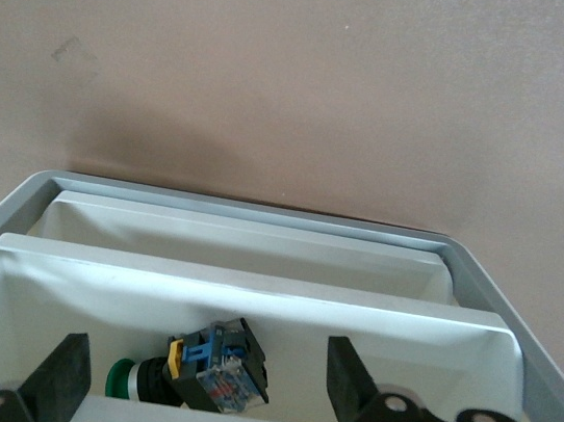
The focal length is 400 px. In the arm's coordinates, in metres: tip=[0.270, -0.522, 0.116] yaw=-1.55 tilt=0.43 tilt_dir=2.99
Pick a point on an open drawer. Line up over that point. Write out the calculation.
Open drawer: pixel (241, 225)
Where the gripper would land: (217, 299)
Offset right in the image ≈ 0.008 m
Offset up in the image ≈ -0.001 m
Image right, in the arm's axes = (cos(yaw), sin(yaw)) = (cos(-1.55), sin(-1.55)) = (0.021, -1.000)
Image up, in the arm's axes = (-sin(yaw), cos(yaw)) = (1.000, 0.021)
Move = offset right · image right + offset up · image up = 0.008 · (0.021, -1.000) + (-0.001) · (1.000, 0.021) = (-0.001, -0.008) m
Goal = tip + move = (0.270, -0.522) + (-0.001, -0.008) = (0.269, -0.530) m
Length of the move = √((-0.001)² + (-0.008)²) = 0.008 m
Lined up already (within 0.02 m)? 0.008 < 0.02, so yes
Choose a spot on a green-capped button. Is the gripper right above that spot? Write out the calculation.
Green-capped button: pixel (209, 366)
Where the gripper would land: (217, 299)
Offset right in the image ≈ -0.003 m
Offset up in the image ≈ -0.025 m
Image right, in the arm's axes = (cos(yaw), sin(yaw)) = (cos(-1.55), sin(-1.55)) = (0.021, -1.000)
Image up, in the arm's axes = (-sin(yaw), cos(yaw)) = (1.000, 0.021)
Move = offset right · image right + offset up · image up = -0.003 · (0.021, -1.000) + (-0.025) · (1.000, 0.021) = (-0.025, 0.002) m
Goal = tip + move = (0.270, -0.522) + (-0.025, 0.002) = (0.245, -0.520) m
Length of the move = √((-0.025)² + 0.002²) = 0.025 m
Lined up (within 0.02 m)? 0.025 ≥ 0.02, so no
